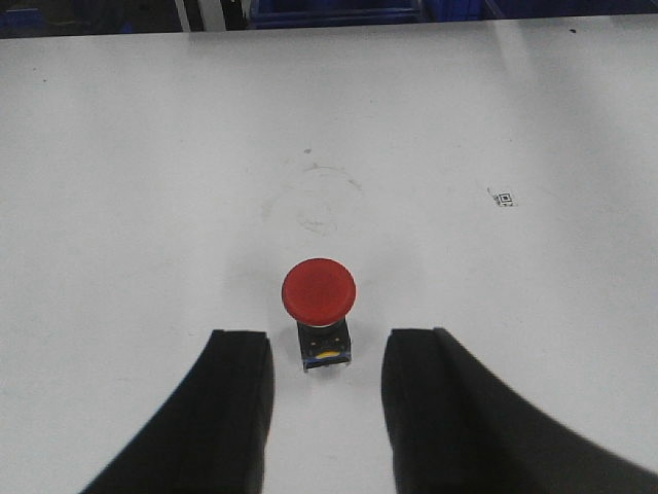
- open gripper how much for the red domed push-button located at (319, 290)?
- 3.0 centimetres.
